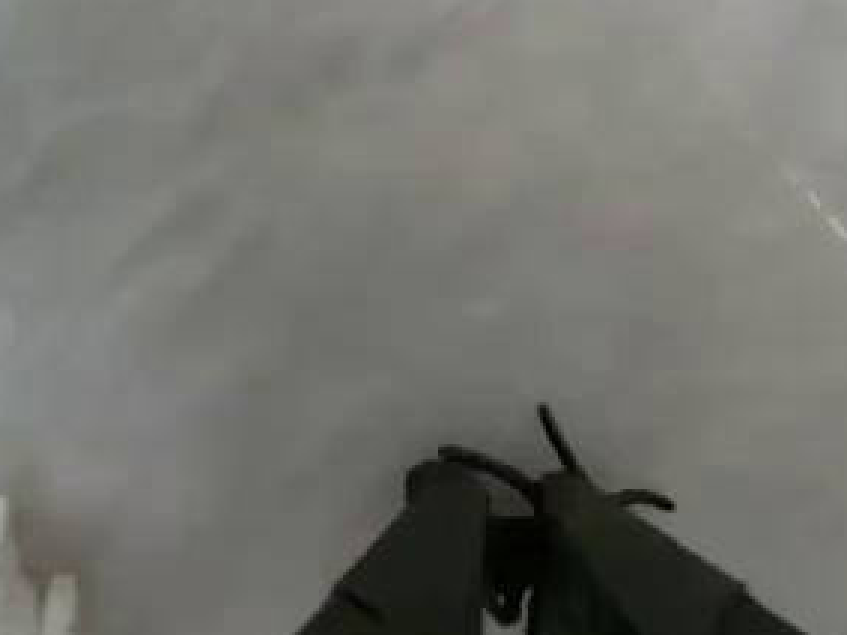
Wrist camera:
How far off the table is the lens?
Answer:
8.0cm.
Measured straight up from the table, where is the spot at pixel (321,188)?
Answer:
0.0cm.
